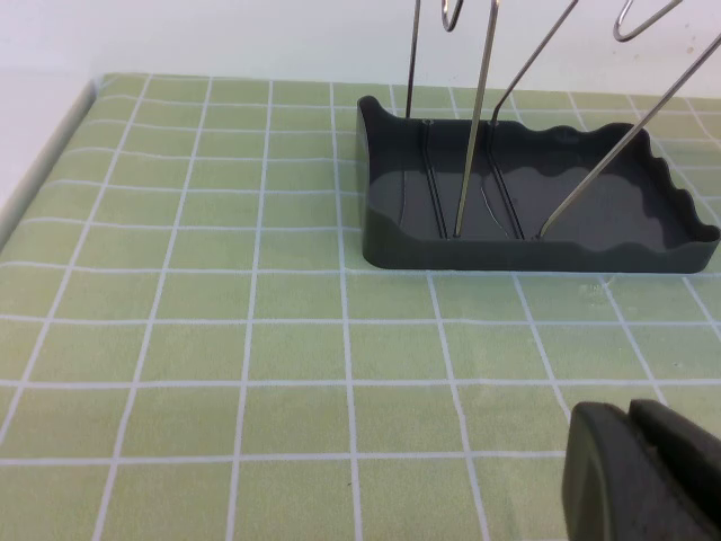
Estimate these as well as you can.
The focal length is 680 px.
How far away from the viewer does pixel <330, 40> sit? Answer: Its depth is about 575mm.
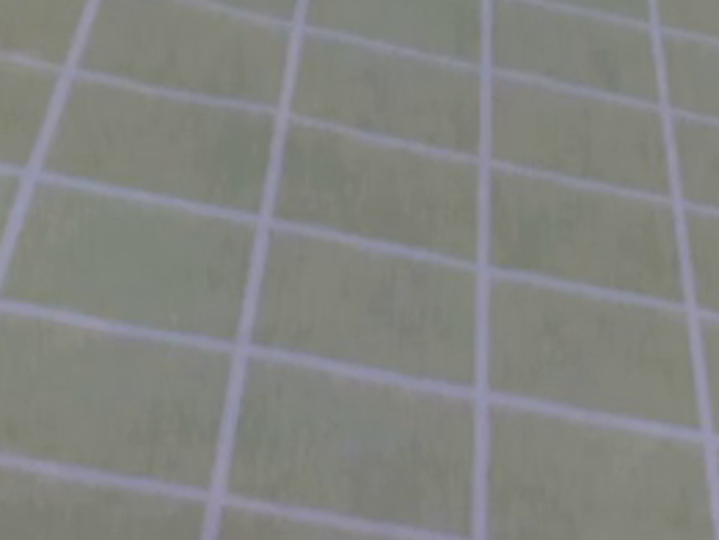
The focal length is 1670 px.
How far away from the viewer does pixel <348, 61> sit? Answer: Its depth is about 424mm.
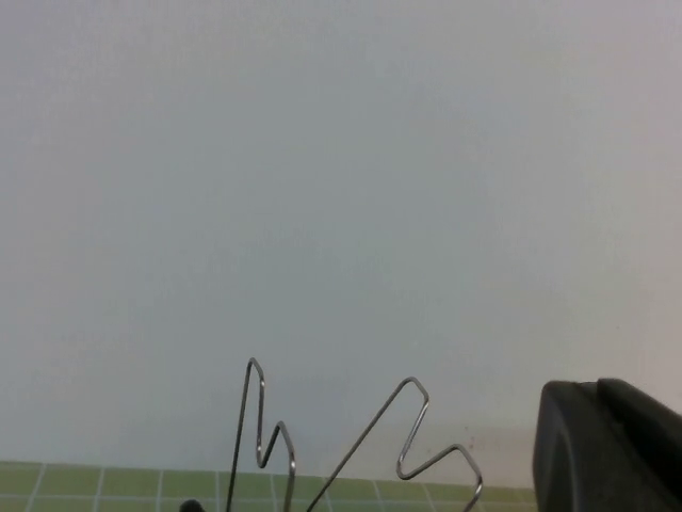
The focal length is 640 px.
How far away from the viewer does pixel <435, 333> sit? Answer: Its depth is about 615mm.
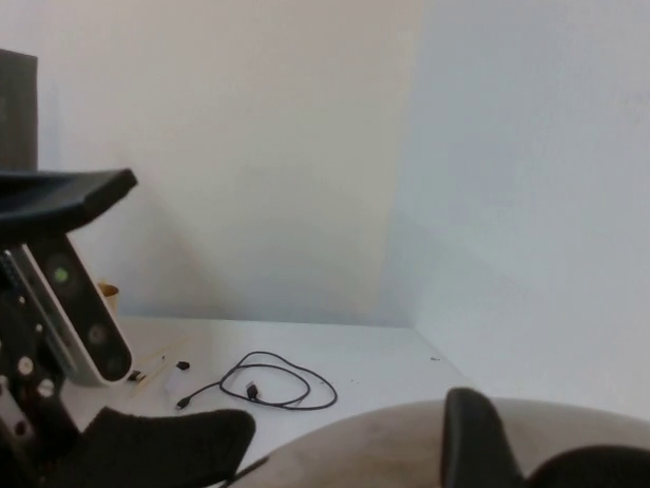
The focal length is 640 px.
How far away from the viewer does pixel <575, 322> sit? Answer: Its depth is about 797mm.
